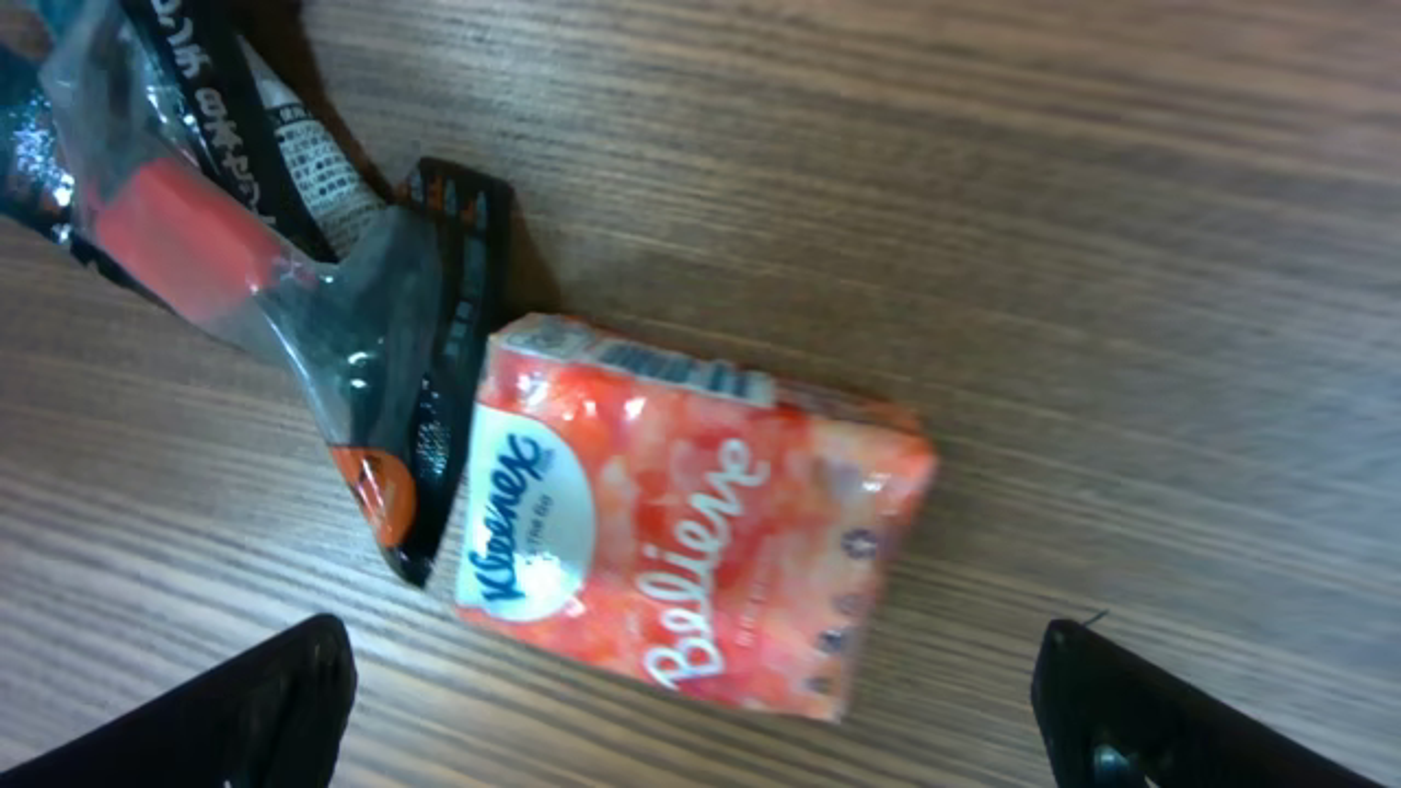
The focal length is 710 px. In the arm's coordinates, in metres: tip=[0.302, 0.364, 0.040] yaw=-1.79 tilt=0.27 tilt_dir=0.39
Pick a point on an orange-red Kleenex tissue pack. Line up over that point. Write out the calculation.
Orange-red Kleenex tissue pack: at (690, 537)
Going straight down, the gripper lands at: (710, 589)
Offset right in the image: about -0.003 m
Offset up in the image: about 0.009 m
Image right, in the arm's axes = (cos(yaw), sin(yaw)) = (cos(-1.79), sin(-1.79)) = (-0.217, -0.976)
Image up, in the arm's axes = (-sin(yaw), cos(yaw)) = (0.976, -0.217)
Move = offset right * image right + offset up * image up = -0.003 * (-0.217, -0.976) + 0.009 * (0.976, -0.217) = (0.009, 0.001) m
Goal = tip + move = (0.302, 0.364) + (0.009, 0.001) = (0.311, 0.365) m
Length of the move = sqrt(0.009^2 + 0.001^2) = 0.009 m
Already lined up (within 0.02 m)? 0.009 < 0.02, so yes
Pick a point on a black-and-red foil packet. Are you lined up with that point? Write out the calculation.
Black-and-red foil packet: at (244, 200)
Going straight down, the gripper lands at: (710, 589)
Offset right in the image: about -0.084 m
Offset up in the image: about 0.061 m
Image right, in the arm's axes = (cos(yaw), sin(yaw)) = (cos(-1.79), sin(-1.79)) = (-0.217, -0.976)
Image up, in the arm's axes = (-sin(yaw), cos(yaw)) = (0.976, -0.217)
Move = offset right * image right + offset up * image up = -0.084 * (-0.217, -0.976) + 0.061 * (0.976, -0.217) = (0.078, 0.069) m
Goal = tip + move = (0.302, 0.364) + (0.078, 0.069) = (0.380, 0.433) m
Length of the move = sqrt(0.078^2 + 0.069^2) = 0.104 m
Lined up (within 0.02 m)? 0.104 >= 0.02, so no
